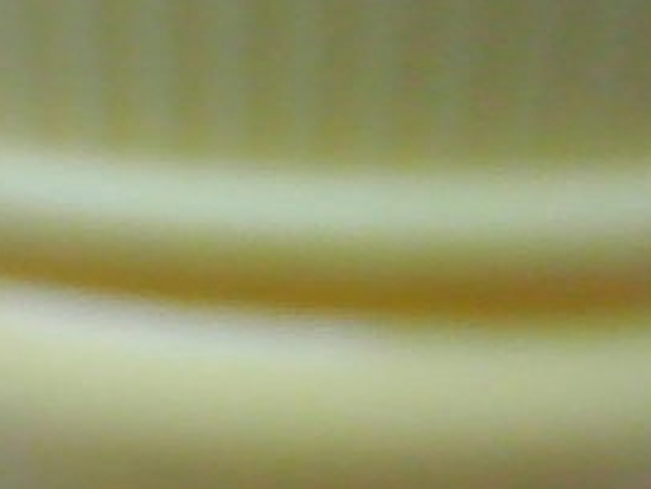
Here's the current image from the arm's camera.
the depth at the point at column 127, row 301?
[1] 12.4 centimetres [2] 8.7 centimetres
2

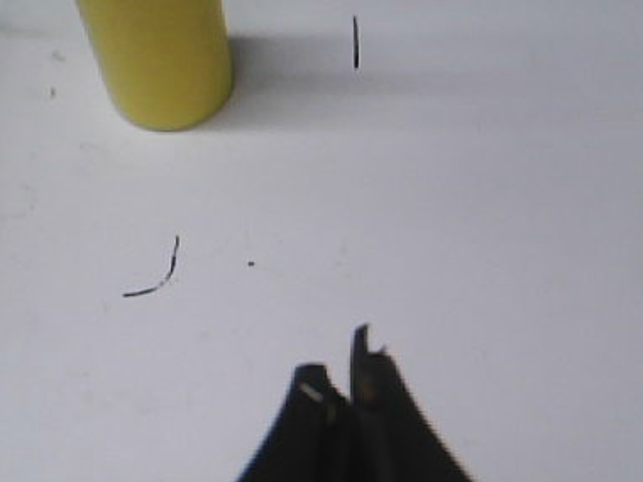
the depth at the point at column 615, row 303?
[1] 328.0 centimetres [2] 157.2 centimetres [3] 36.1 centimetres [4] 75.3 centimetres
3

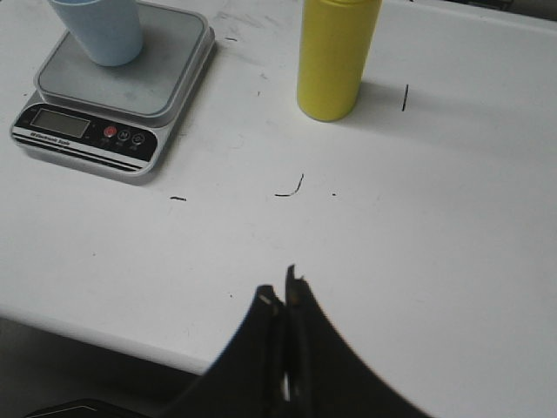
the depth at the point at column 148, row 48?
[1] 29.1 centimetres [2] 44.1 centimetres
2

